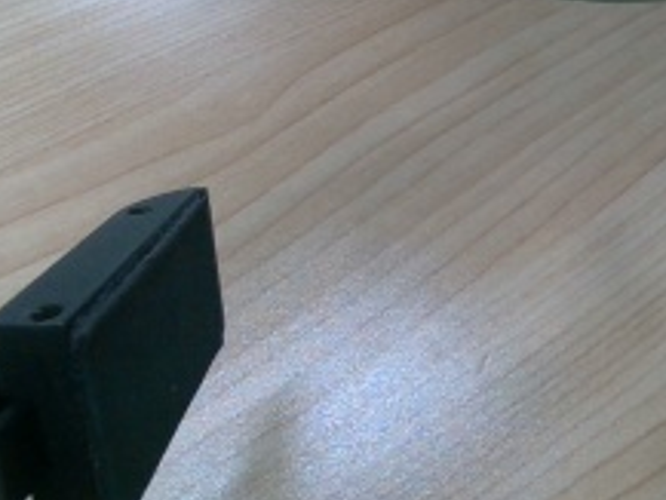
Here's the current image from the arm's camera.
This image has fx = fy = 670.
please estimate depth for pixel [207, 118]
Approx. 6.6 inches.
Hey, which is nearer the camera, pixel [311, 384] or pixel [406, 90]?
Pixel [311, 384].
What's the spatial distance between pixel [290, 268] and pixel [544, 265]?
Approx. 2.1 inches.
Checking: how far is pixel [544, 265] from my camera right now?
Approx. 5.5 inches.
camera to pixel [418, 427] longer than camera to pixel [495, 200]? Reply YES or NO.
NO.
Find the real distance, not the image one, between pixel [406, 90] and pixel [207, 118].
Approx. 1.9 inches.
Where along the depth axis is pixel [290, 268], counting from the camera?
Approx. 5.7 inches.
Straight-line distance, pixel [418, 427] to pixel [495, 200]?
Approx. 2.2 inches.
